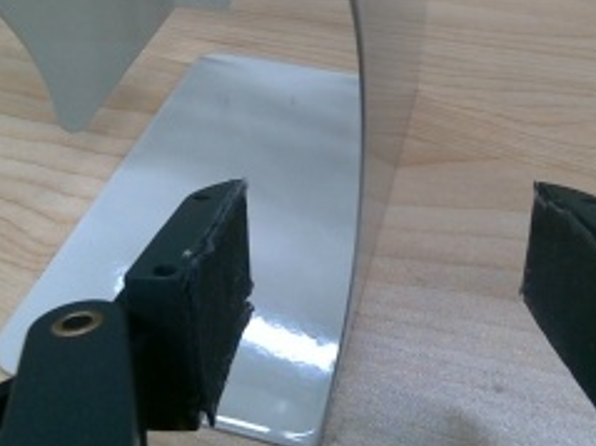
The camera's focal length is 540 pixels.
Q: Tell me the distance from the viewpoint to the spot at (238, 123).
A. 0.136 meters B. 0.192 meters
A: B
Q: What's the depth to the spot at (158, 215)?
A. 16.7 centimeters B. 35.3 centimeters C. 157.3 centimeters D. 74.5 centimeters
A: A
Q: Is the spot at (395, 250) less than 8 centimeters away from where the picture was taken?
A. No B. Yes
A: A
